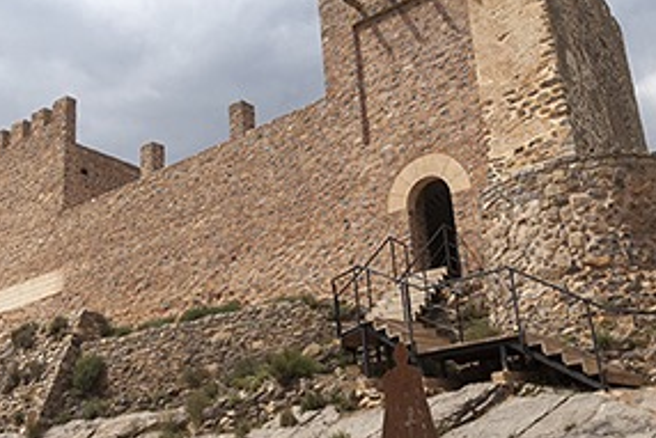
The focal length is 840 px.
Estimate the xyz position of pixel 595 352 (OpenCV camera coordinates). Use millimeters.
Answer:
(3243, 1607, 10464)

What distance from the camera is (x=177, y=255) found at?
822 inches

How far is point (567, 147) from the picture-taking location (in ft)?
47.6

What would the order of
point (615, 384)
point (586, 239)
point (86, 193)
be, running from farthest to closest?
point (86, 193) > point (586, 239) > point (615, 384)

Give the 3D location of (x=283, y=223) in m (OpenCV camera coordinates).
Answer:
(-1.01, 0.09, 18.80)

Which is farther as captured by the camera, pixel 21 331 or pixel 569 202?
pixel 21 331

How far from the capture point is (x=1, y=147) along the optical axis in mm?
27299

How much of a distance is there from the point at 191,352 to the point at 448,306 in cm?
484

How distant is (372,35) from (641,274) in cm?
827

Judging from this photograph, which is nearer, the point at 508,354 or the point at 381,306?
the point at 508,354

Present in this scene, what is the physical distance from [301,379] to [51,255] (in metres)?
13.6

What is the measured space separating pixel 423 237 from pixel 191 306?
645 centimetres

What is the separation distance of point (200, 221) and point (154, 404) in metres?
6.19

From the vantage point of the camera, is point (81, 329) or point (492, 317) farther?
point (81, 329)

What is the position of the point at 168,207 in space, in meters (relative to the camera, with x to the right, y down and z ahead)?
(-4.10, -0.30, 21.43)

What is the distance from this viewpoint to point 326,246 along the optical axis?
17.8 metres

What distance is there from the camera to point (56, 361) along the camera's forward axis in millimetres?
17277

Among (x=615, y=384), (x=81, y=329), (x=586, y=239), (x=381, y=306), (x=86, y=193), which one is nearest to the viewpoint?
(x=615, y=384)

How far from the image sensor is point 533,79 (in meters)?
15.2

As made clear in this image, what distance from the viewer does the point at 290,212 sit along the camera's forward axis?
18.7 metres

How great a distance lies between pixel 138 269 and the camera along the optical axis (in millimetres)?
21682

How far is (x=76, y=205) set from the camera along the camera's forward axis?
24616mm

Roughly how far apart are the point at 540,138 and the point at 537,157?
341mm
